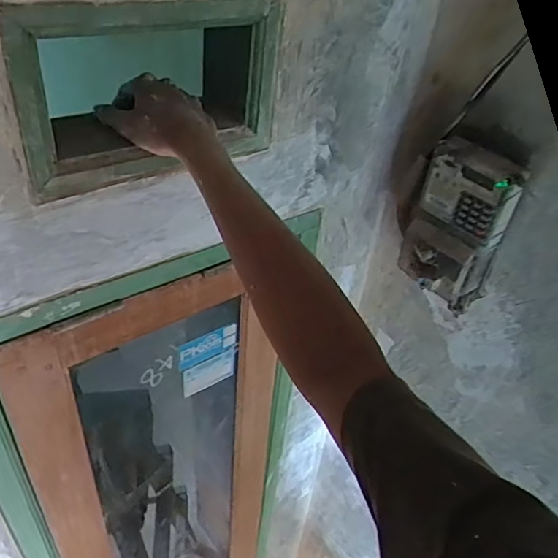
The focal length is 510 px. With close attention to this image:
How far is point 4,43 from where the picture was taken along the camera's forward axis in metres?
0.369

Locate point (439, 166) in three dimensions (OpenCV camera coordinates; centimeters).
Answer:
(20.2, -14.2, 64.6)

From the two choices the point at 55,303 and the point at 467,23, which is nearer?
the point at 55,303

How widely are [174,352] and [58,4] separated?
0.455 m

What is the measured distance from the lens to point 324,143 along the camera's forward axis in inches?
24.84

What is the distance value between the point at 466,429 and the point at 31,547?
26.84 inches

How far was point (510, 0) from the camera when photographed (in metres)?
0.557

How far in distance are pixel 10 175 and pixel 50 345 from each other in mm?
212

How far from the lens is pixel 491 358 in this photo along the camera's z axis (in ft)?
2.515

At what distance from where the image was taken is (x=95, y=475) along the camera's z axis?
2.436 feet

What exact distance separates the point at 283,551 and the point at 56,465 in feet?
3.347

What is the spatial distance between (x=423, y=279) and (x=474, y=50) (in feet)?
0.953

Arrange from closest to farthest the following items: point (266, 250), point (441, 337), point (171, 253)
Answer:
point (266, 250)
point (171, 253)
point (441, 337)

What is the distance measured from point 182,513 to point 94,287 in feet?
5.551

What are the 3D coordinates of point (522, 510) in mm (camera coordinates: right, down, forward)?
(133, 126, 280)

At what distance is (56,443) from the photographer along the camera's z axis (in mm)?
654

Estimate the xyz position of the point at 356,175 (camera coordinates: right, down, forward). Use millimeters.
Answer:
(107, -142, 703)

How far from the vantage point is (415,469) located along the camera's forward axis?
303 millimetres

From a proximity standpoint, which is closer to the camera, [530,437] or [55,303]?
[55,303]

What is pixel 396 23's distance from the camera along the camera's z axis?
0.583 meters

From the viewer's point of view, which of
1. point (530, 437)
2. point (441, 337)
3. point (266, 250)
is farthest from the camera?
point (441, 337)

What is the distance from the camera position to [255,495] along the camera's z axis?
113.2 centimetres

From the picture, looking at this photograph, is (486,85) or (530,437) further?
(530,437)
